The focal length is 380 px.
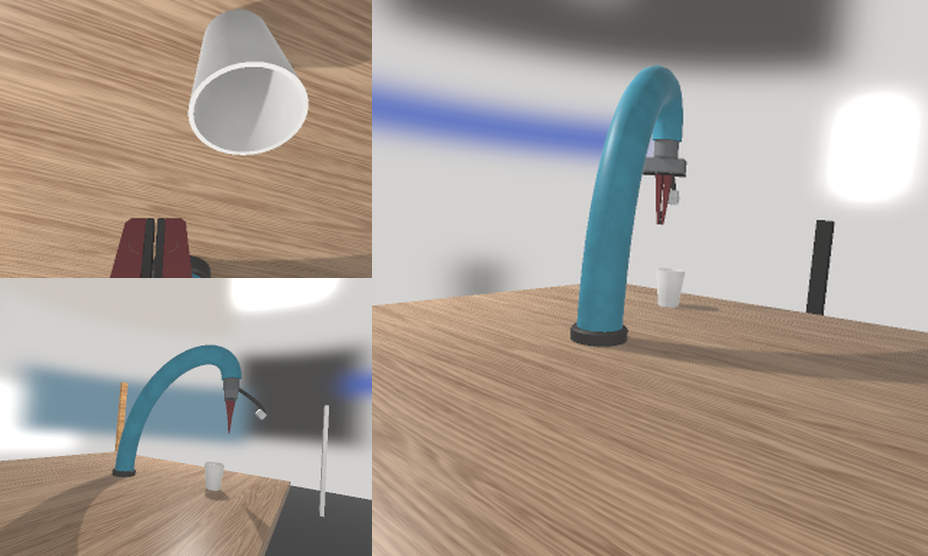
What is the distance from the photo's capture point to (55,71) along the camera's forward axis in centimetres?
30.4

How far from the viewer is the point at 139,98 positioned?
0.320 m

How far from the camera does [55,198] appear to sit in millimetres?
415

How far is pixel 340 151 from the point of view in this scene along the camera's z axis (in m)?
0.359

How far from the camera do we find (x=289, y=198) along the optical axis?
1.345ft
